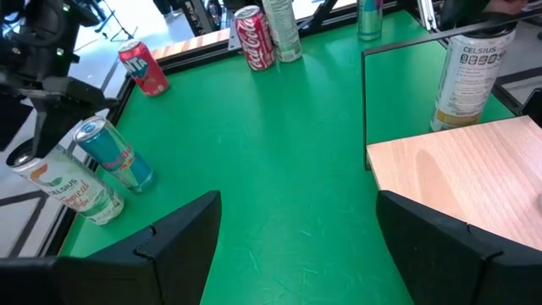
| the red can at pixel (x=141, y=66) physical width | 0.064 meters |
| depth to the canned beverage at pixel (x=57, y=173) | 0.356 meters |
| the canned beverage at pixel (x=57, y=173) aperture needed | 0.058 meters |
